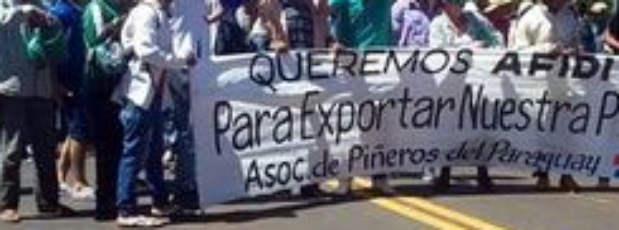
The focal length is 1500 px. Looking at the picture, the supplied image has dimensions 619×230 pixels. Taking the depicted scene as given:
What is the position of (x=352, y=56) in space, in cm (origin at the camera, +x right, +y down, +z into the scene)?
(32, -43, 1103)

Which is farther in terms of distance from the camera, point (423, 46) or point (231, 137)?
point (423, 46)

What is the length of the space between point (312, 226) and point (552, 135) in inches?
112

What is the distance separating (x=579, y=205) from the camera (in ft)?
34.6

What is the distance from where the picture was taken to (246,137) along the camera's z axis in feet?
34.2

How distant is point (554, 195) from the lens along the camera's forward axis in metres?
11.1

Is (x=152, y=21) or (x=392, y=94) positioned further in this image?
(x=392, y=94)

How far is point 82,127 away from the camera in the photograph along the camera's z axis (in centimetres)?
1063

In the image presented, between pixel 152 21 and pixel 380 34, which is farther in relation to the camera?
pixel 380 34

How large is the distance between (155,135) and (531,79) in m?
3.33

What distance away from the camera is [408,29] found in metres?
12.7

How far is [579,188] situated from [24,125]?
14.4 feet

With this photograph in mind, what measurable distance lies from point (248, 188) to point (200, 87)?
0.83 m

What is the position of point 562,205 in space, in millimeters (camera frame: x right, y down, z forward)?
(1791, 647, 10518)

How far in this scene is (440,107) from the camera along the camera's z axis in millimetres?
11433

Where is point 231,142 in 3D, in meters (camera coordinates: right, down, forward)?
(-0.53, 0.19, 10.33)

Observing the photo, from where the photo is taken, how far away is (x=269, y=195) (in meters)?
10.9

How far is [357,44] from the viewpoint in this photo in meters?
11.7

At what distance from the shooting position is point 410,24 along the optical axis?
12.7m

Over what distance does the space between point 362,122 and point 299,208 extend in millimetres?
1060

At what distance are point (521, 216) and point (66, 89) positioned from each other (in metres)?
3.20
